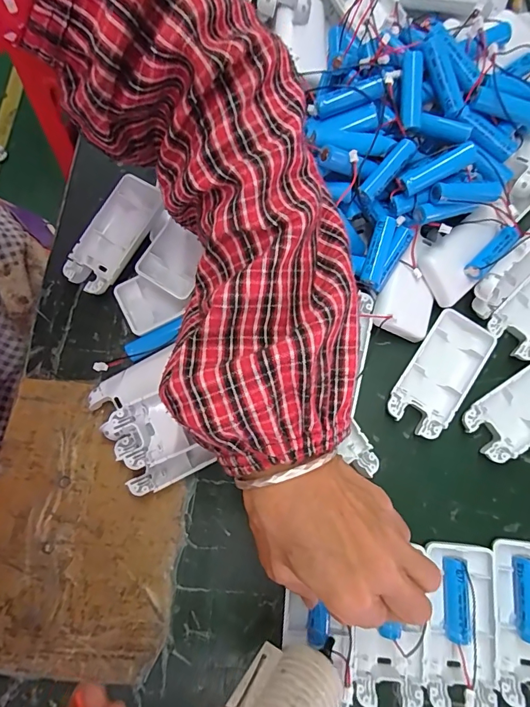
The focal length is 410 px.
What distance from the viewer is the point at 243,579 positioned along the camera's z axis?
28.1cm

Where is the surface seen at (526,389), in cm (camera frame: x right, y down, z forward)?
(19.2, 2.6, 30.1)

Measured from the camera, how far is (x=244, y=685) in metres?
0.213

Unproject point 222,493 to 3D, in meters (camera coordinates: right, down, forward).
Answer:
(-0.030, 0.100, 0.292)

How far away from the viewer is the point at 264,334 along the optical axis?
8.01 inches

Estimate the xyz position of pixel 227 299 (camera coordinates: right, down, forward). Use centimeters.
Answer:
(-1.7, -2.5, 18.9)

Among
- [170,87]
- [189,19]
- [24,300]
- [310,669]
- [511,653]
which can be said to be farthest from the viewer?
[24,300]

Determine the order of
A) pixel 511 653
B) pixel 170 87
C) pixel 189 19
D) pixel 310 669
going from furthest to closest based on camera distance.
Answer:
1. pixel 511 653
2. pixel 310 669
3. pixel 170 87
4. pixel 189 19

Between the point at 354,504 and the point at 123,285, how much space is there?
22.6cm

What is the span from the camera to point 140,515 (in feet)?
0.940

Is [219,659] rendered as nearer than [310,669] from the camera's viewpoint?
No

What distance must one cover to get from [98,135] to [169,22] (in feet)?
0.200

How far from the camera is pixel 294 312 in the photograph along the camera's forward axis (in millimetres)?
208

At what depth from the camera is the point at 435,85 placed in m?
0.285

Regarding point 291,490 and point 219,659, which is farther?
point 219,659

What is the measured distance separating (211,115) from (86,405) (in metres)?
0.216

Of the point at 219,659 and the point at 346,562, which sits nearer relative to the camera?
the point at 346,562

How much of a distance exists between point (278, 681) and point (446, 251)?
28.5cm

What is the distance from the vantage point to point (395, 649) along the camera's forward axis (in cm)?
27.2

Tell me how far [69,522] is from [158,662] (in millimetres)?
108

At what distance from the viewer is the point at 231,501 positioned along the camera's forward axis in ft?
0.953

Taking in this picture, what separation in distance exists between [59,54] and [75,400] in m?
0.214

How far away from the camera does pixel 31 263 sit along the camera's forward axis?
1.315ft
